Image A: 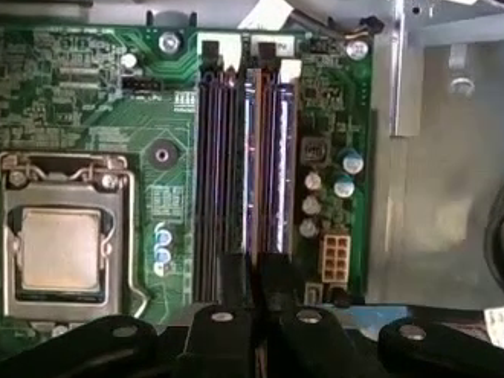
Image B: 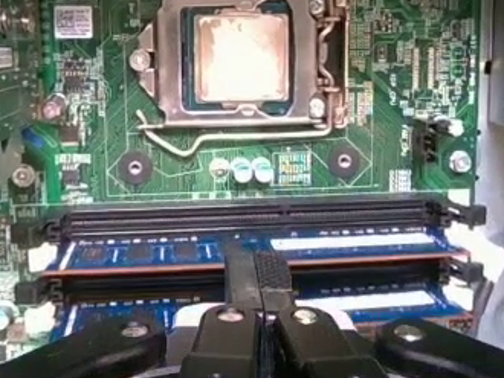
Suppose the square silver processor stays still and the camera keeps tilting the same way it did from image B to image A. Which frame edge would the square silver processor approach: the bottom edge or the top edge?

the bottom edge

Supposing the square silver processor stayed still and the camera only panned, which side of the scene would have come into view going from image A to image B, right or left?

left

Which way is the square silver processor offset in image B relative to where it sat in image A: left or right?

right

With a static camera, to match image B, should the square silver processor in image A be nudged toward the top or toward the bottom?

toward the top

